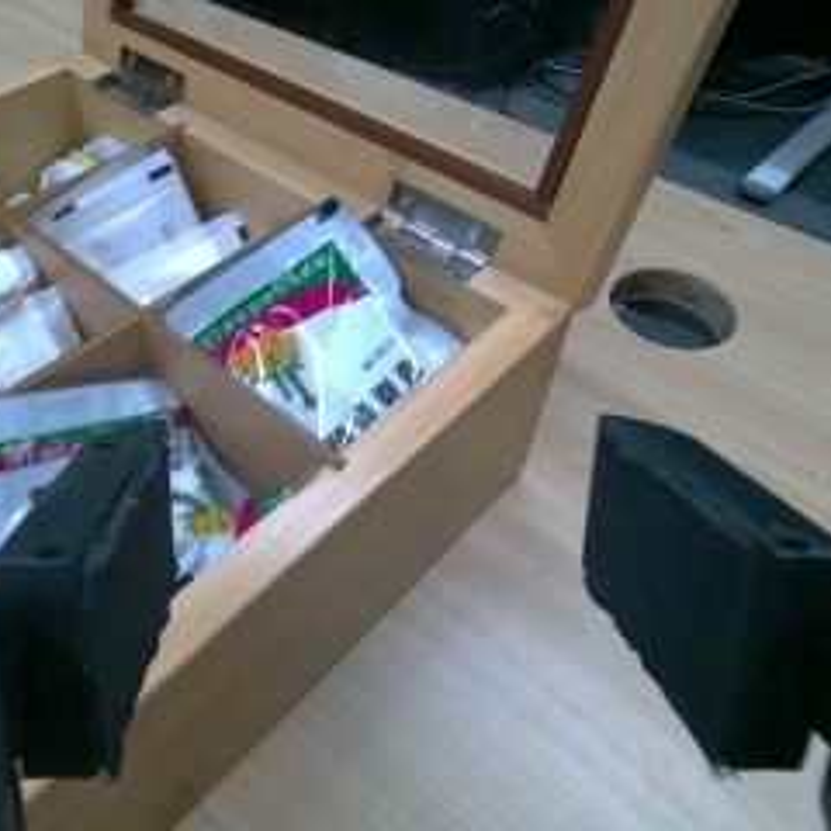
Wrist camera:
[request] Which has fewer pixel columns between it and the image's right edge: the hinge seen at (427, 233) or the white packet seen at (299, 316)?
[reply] The hinge
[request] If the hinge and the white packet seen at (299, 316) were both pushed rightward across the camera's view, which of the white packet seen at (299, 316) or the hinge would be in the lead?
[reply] The hinge
